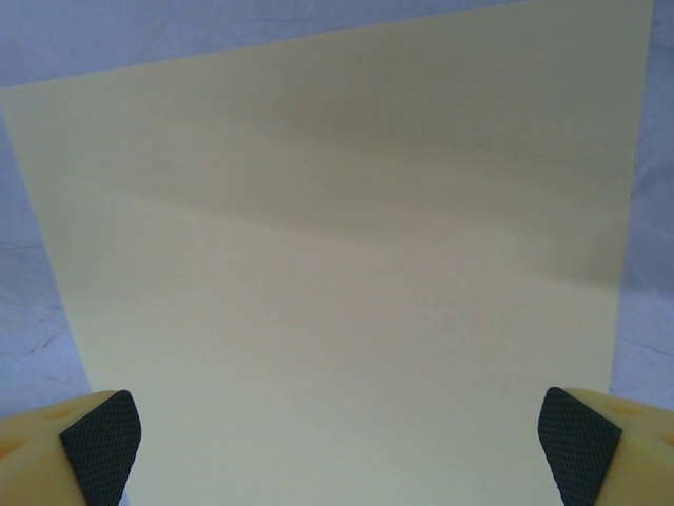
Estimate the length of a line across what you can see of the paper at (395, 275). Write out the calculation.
True size ≈ 19.8 cm
Edges: (71, 325), (622, 241)
Apparent size = √((622 - 71)² + (325 - 241)²) = 557 px
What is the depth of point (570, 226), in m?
0.115
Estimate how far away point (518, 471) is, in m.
0.144
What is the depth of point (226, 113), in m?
0.127
